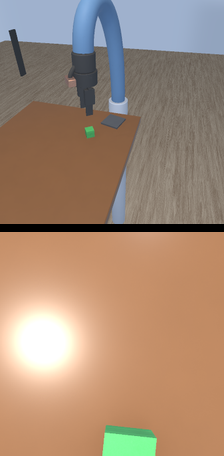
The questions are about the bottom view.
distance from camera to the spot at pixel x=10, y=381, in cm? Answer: 21.9
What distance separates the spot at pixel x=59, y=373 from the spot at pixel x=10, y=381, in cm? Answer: 3.3
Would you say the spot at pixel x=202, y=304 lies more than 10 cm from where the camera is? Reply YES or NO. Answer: YES
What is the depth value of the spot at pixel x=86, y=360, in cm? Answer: 22.0
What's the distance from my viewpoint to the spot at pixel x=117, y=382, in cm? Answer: 21.9
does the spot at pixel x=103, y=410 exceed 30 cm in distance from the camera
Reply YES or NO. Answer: NO
